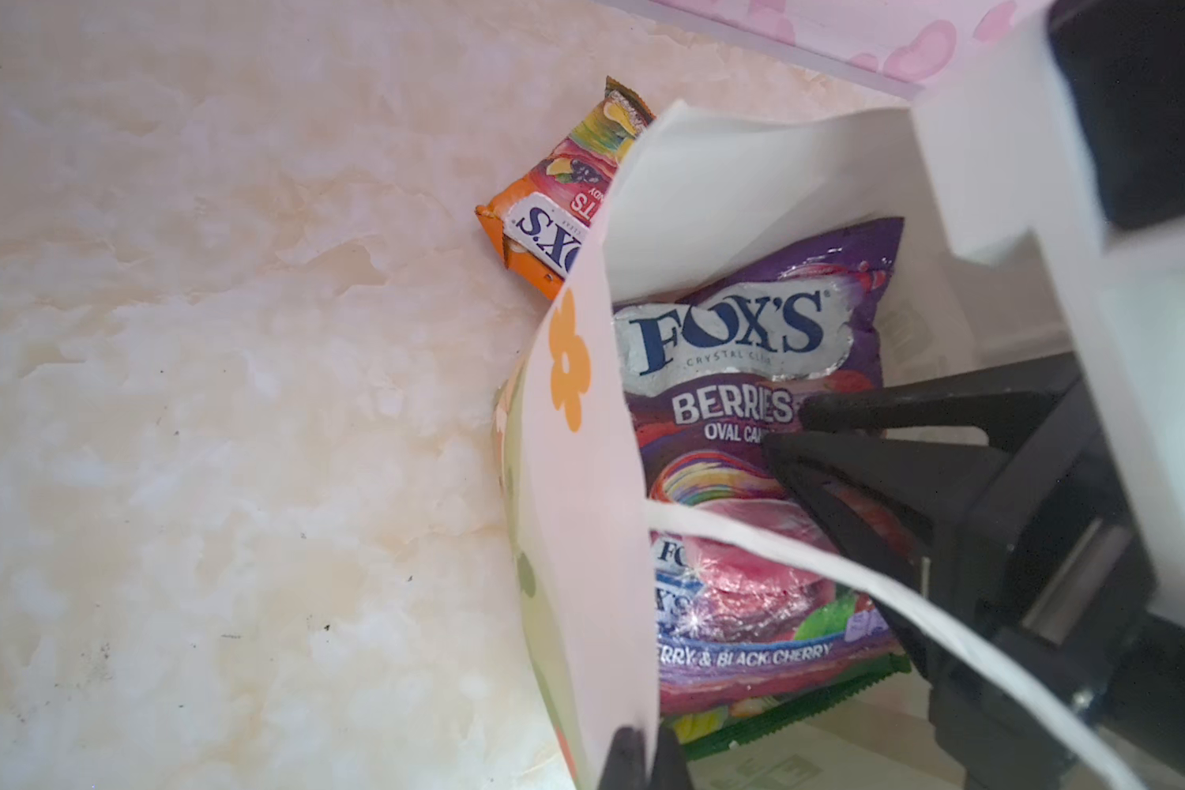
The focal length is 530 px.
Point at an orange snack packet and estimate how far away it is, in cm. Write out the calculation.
Pixel: (536, 220)
Edge pixels: (507, 267), (613, 80)
Size in pixels = √((613 - 507)² + (267 - 80)²) = 215 px
True size ≈ 14.4 cm
Distance = focal length × true size / size in pixels = 530 × 14.4 / 215 = 35.5 cm
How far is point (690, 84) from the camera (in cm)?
40.0
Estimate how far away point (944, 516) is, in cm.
10.9
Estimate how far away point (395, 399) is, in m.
0.309
